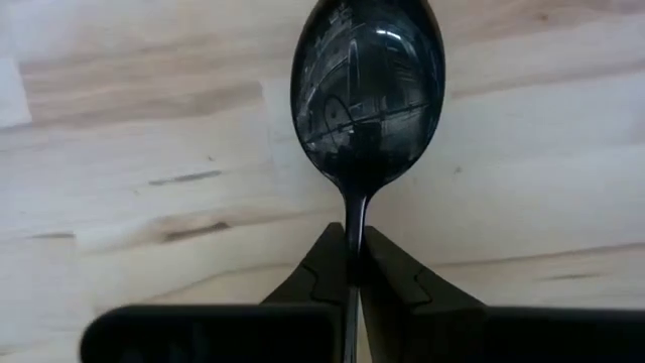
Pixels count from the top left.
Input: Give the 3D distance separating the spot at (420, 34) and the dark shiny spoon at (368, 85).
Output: Approx. 0.019 m
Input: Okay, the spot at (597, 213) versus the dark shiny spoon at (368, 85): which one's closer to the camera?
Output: The dark shiny spoon at (368, 85)
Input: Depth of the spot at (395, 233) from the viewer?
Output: Approx. 0.120 m
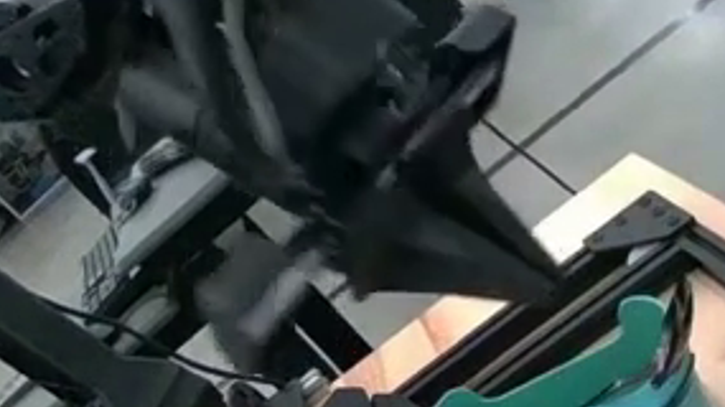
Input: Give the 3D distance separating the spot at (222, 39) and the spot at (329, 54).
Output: Approx. 0.044 m
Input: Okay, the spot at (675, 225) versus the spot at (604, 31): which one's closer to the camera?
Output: The spot at (675, 225)
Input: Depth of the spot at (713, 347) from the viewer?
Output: Approx. 0.493 m
